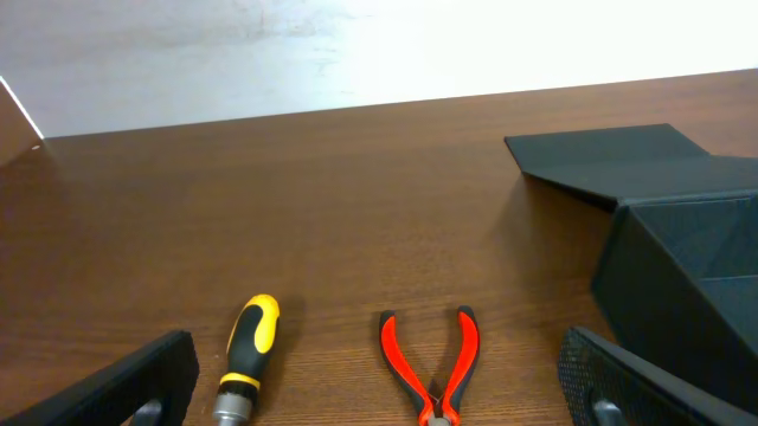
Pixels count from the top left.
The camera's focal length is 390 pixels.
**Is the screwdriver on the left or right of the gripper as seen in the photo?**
Left

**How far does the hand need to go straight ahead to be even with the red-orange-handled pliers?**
106 mm

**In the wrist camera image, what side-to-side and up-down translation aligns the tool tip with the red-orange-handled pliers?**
12 mm to the right, 122 mm down

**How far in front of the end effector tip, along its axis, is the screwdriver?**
122 mm

